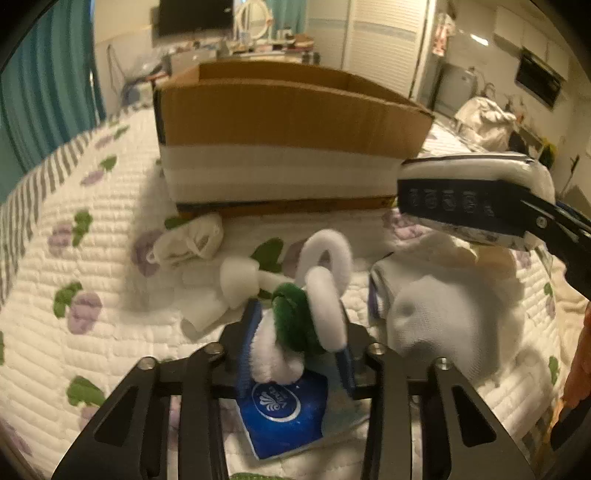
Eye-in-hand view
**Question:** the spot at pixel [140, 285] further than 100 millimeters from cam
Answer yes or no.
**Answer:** Yes.

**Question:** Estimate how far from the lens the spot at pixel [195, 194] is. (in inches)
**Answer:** Approximately 6.5 inches.

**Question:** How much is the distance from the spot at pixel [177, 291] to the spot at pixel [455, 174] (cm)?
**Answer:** Approximately 21.0 centimeters.

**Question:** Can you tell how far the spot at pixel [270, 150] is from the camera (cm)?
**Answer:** Approximately 14.7 centimeters.

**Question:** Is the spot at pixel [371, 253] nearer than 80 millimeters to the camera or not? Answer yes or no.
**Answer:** No.

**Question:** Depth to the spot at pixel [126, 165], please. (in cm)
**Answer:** Approximately 22.6 centimeters.

